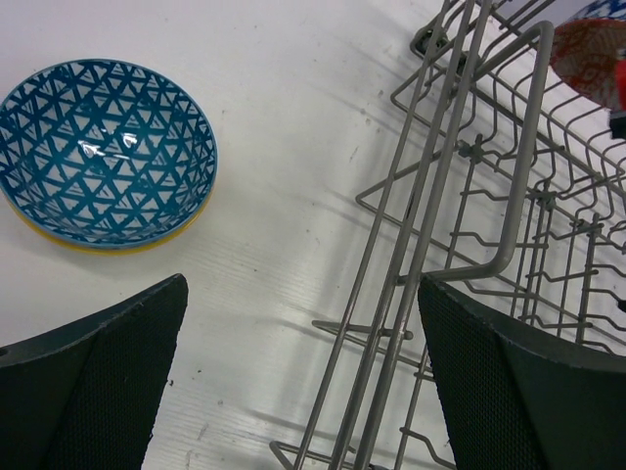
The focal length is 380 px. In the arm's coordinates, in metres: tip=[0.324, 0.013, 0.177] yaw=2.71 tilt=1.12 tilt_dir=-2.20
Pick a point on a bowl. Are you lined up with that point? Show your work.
Bowl: at (110, 151)
Where the gripper would land if lowered vertically: (223, 315)
Gap right in the image ≈ -0.090 m
Gap up in the image ≈ 0.108 m
Image right, in the arm's axes = (cos(yaw), sin(yaw)) = (cos(2.71), sin(2.71)) = (-0.908, 0.418)
Image up, in the arm's axes = (-sin(yaw), cos(yaw)) = (-0.418, -0.908)
Move = gap right × image right + gap up × image up = -0.090 × (-0.908, 0.418) + 0.108 × (-0.418, -0.908) = (0.037, -0.136) m
Target = tip + move = (0.324, 0.013) + (0.037, -0.136) = (0.361, -0.123) m
Distance to move = √(0.037² + (-0.136)²) = 0.141 m
Lined up (within 0.02 m)? 0.141 ≥ 0.02, so no
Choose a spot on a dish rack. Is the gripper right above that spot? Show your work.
Dish rack: at (549, 181)
Where the gripper would land if lowered vertically: (223, 315)
Gap right in the image ≈ 0.352 m
Gap up in the image ≈ 0.154 m
Image right, in the arm's axes = (cos(yaw), sin(yaw)) = (cos(2.71), sin(2.71)) = (-0.908, 0.418)
Image up, in the arm's axes = (-sin(yaw), cos(yaw)) = (-0.418, -0.908)
Move = gap right × image right + gap up × image up = 0.352 × (-0.908, 0.418) + 0.154 × (-0.418, -0.908) = (-0.384, 0.007) m
Target = tip + move = (0.324, 0.013) + (-0.384, 0.007) = (-0.060, 0.020) m
Distance to move = √((-0.384)² + 0.007²) = 0.384 m
Lined up (within 0.02 m)? 0.384 ≥ 0.02, so no
